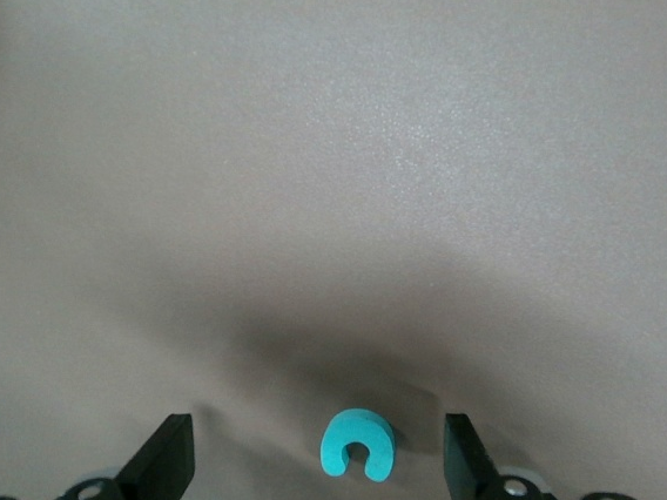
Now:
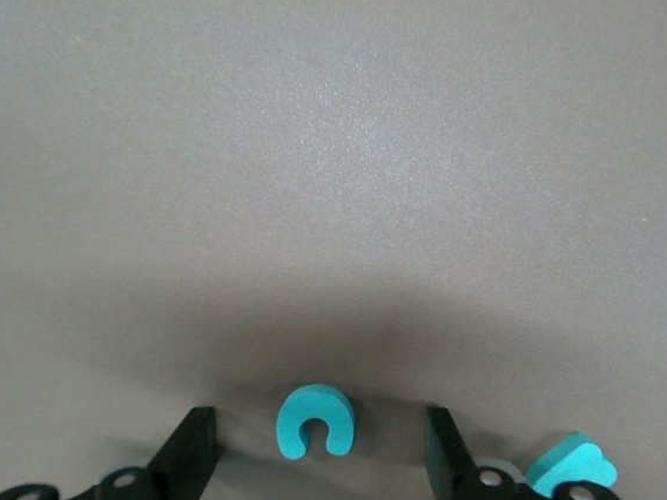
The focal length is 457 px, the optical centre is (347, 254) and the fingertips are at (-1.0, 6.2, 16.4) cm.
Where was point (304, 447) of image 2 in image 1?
[344, 466]
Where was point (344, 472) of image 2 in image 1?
[378, 498]
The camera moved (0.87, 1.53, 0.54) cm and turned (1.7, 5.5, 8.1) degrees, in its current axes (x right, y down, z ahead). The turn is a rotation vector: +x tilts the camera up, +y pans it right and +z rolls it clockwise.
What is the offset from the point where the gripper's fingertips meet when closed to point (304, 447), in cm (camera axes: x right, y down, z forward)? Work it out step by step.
Match in image 1: (344, 466)
Lens distortion: small
Corrected for the turn = (344, 466) rotated by (-1.7, -5.5, -8.1) degrees = (331, 485)
Disparity in y = 485 - 447 = 38 px
Pixels from centre = 485 - 254 = 231 px
Depth = (focal length * move down - pixels from centre * move ahead) / disparity = (457 * 1.53 - 231 * 0.54) / 38 = (699.21 - 124.74) / 38 = 574.47 / 38 = 15.1 cm
Right of the camera = (x - centre x) * depth / focal length = (304 - 347) * 15.1 / 457 = -1.4 cm
Down from the camera = (y - centre y) * depth / focal length = (447 - 254) * 15.1 / 457 = 6.4 cm
Offset = (right, down, depth) - fingertips = (-1.4, 6.4, 15.1) - (-1.0, 6.2, 16.4) = (-0.4, 0.2, -1.3) cm
Between the fingers? yes
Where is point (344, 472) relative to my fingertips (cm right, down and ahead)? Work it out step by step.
Match in image 1: (378, 498)
Lens distortion: small
Corrected for the turn = (378, 498) rotated by (-1.7, -5.5, -8.1) degrees = (370, 510)
Disparity in y = 510 - 472 = 38 px
Pixels from centre = 510 - 254 = 256 px
Depth = (focal length * move down - pixels from centre * move ahead) / disparity = (457 * 1.53 - 256 * 0.54) / 38 = (699.21 - 138.24) / 38 = 560.97 / 38 = 14.8 cm
Right of the camera = (x - centre x) * depth / focal length = (344 - 347) * 14.8 / 457 = -0.1 cm
Down from the camera = (y - centre y) * depth / focal length = (472 - 254) * 14.8 / 457 = 7.1 cm
Offset = (right, down, depth) - fingertips = (-0.1, 7.1, 14.8) - (-1.0, 6.2, 16.4) = (0.9, 0.9, -1.6) cm
Between the fingers? yes
